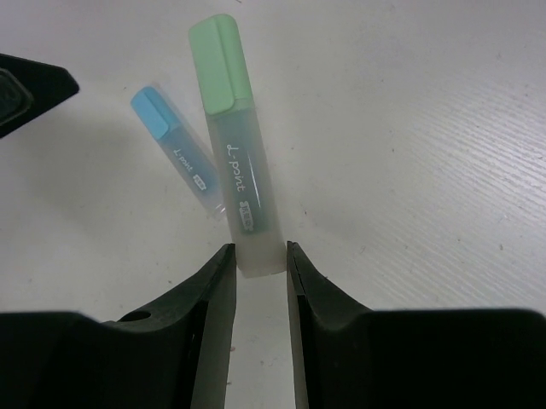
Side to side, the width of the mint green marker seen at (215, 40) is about 2.1 cm.
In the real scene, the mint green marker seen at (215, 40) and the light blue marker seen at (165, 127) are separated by 11.8 cm, point to point.
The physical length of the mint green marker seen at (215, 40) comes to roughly 11.3 cm.
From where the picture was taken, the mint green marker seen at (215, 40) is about 14.1 cm away.
